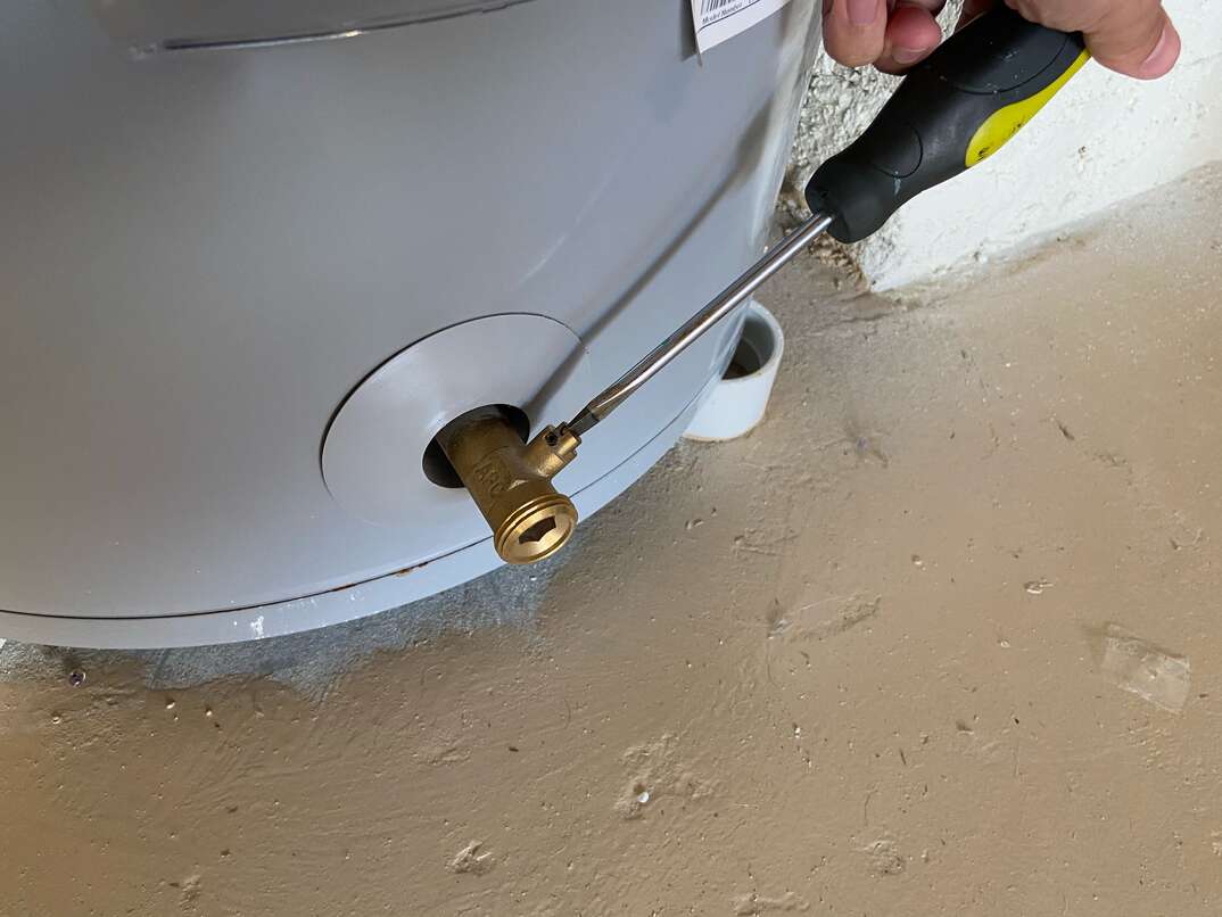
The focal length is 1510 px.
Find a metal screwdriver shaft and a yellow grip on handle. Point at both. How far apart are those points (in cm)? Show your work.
Metal screwdriver shaft: pixel (696, 325), depth ≈ 43.3 cm
Yellow grip on handle: pixel (1016, 116), depth ≈ 42.1 cm
Gap across the image ≈ 10.5 cm
Depth gap = 43.3 - 42.1 = 1.2 cm
Straight-line distance = √(gap across the image² + depth gap²) = √(10.5² + 1.2²) = 10.6 cm
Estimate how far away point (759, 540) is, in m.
0.596
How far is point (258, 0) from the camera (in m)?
0.313
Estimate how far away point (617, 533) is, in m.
0.596
